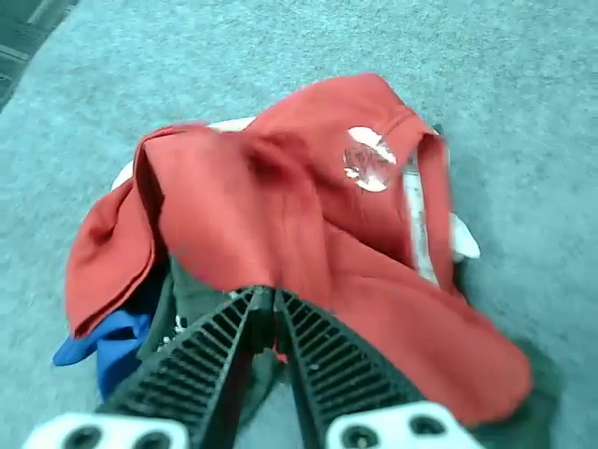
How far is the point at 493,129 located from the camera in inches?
12.35

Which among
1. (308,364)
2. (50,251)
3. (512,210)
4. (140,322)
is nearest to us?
(308,364)

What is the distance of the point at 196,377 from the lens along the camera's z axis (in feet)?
0.294

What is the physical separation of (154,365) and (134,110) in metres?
0.326

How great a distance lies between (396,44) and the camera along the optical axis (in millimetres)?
353

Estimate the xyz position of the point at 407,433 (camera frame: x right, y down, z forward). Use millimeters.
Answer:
(20, 36, 72)

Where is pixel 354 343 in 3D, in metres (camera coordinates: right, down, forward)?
(0.015, 0.028, 0.098)

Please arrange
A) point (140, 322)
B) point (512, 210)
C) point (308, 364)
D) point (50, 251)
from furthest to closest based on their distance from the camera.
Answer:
1. point (50, 251)
2. point (512, 210)
3. point (140, 322)
4. point (308, 364)

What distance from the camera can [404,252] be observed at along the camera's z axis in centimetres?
24.3

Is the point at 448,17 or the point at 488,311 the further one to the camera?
the point at 448,17

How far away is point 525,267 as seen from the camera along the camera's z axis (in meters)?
0.278

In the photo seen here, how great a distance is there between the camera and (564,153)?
299 millimetres

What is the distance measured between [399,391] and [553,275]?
9.45 inches

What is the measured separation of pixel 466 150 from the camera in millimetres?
312

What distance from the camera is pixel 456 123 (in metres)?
0.320

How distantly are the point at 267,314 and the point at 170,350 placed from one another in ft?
0.098

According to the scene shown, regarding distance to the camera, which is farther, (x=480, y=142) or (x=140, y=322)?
(x=480, y=142)

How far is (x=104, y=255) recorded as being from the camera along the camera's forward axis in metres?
0.261

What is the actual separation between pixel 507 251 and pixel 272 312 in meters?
0.223

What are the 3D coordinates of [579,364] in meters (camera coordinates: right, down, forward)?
(0.174, 0.086, 0.255)

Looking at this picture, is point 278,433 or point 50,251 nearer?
point 278,433

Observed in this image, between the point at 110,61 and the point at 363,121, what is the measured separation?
0.891 feet

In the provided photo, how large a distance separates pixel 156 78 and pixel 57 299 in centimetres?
20.4
